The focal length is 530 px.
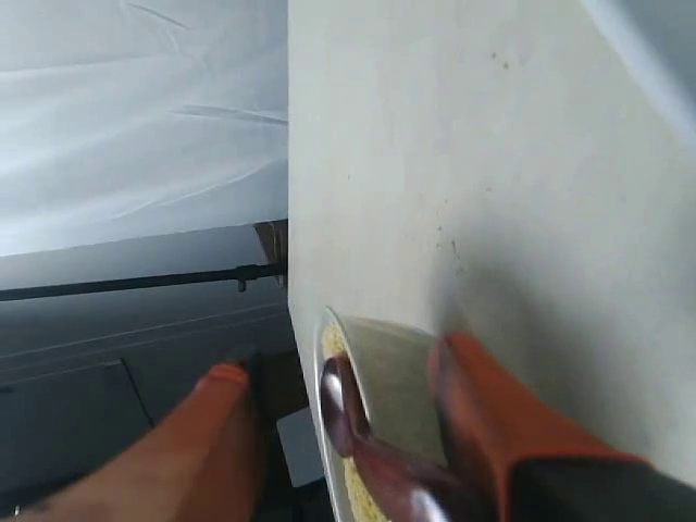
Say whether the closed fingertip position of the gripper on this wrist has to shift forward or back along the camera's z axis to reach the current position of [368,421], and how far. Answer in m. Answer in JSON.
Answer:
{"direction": "forward", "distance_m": 0.052}

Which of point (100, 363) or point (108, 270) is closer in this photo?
point (108, 270)

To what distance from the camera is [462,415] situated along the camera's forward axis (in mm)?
99

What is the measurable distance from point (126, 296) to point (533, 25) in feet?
4.763

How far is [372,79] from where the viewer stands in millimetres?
299

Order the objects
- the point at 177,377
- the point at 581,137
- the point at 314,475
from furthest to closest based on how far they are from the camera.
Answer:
the point at 177,377 → the point at 314,475 → the point at 581,137

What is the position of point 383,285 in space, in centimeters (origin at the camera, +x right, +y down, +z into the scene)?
(2.3, 2.9, 33.4)

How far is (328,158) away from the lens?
43.7 centimetres

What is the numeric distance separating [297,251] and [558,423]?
637 mm

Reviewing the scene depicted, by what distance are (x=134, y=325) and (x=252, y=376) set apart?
1.559 metres

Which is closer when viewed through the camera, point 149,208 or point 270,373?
point 149,208

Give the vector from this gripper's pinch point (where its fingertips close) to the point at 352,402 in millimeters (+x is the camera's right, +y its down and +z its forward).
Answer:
(1, 24, 68)

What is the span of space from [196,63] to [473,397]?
685 mm

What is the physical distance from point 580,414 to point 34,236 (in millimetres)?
847

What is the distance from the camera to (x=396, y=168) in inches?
10.99

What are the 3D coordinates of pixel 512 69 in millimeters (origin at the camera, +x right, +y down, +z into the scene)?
(51, -52, 164)

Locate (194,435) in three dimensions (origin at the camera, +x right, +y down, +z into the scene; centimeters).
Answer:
(-2.3, 2.9, 8.0)

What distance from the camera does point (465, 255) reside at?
214 mm

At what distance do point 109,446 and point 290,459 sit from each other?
34.76 inches

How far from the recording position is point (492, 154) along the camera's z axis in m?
0.183

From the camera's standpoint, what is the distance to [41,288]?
907 millimetres

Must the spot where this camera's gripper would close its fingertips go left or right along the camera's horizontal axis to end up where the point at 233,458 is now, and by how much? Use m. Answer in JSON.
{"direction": "left", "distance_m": 0.021}

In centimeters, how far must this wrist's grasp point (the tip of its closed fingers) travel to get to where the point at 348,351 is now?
7.2

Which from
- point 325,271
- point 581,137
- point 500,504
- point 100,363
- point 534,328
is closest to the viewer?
point 500,504

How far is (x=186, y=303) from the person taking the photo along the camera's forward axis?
1.525 m

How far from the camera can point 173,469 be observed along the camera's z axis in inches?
2.82
